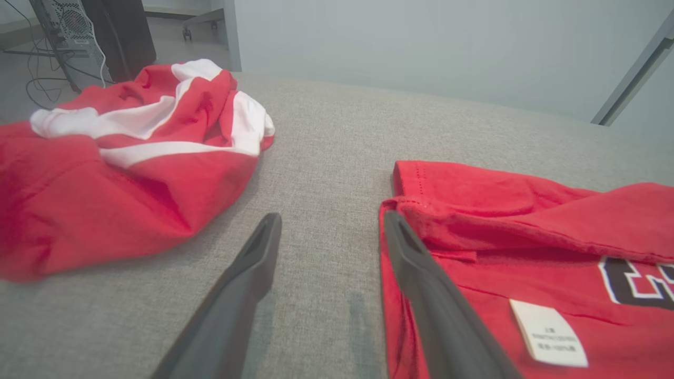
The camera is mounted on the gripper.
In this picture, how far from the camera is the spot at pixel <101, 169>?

Roughly 12.0 cm

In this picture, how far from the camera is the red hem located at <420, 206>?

Roughly 13.4 cm

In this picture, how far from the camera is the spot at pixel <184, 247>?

Roughly 14.8 cm

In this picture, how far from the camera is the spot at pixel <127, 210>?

Roughly 11.9 cm

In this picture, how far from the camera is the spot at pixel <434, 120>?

Roughly 29.0 cm

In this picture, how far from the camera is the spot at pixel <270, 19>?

Roughly 59.8 cm

